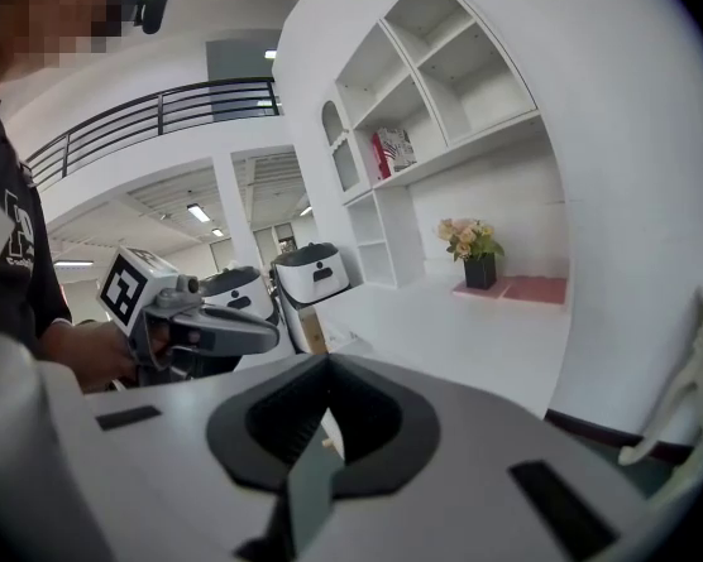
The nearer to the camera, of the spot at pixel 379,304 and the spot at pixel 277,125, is the spot at pixel 379,304.
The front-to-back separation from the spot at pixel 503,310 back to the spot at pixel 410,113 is seven inches.
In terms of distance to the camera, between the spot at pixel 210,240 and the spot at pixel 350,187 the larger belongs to the spot at pixel 210,240.
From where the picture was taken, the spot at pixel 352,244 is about sixty-three inches away.
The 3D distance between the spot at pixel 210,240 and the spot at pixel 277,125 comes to one hundred fifty-four inches.
